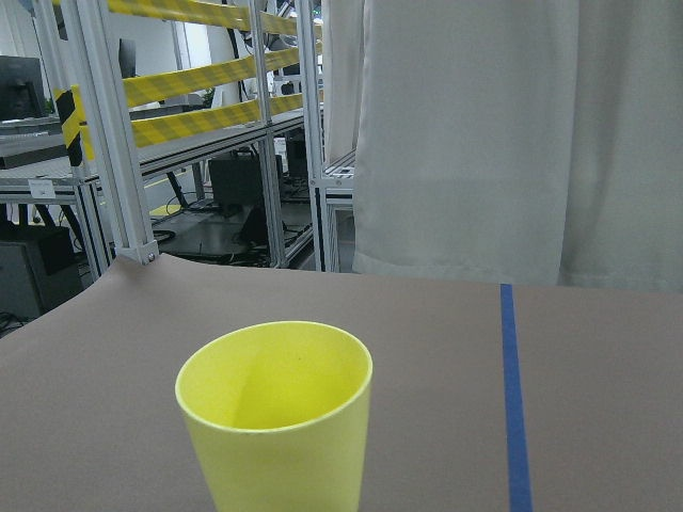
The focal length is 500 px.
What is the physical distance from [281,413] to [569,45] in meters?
0.779

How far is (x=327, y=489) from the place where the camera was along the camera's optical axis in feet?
0.606

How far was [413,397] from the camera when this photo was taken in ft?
1.112

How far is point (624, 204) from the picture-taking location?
84.0 cm

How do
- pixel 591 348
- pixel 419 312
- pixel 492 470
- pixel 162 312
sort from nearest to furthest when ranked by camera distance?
1. pixel 492 470
2. pixel 591 348
3. pixel 419 312
4. pixel 162 312

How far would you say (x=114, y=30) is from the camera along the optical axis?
1.820 ft

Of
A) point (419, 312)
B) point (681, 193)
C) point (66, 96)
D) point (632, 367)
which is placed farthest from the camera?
point (66, 96)

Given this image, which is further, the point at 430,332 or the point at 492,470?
the point at 430,332

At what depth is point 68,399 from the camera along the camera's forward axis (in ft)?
1.212

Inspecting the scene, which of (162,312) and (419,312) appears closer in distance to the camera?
(419,312)

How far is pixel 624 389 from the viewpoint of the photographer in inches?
12.94

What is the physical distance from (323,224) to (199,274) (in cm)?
53.7

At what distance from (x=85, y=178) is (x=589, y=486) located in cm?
135.7

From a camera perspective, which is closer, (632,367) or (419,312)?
(632,367)

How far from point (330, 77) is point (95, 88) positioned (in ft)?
2.099

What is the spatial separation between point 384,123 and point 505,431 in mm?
739

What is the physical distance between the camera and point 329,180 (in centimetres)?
106.5

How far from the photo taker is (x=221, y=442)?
0.174 meters

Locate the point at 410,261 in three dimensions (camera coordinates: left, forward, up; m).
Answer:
(-0.143, 1.027, -0.008)

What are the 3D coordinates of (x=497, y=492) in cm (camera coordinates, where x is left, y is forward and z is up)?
(-8.1, 25.6, -12.2)

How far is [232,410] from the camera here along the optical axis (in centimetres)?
22.0

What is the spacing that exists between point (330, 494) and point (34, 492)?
0.200 m

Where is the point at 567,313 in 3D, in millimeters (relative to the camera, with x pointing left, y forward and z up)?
(-199, 438, -49)
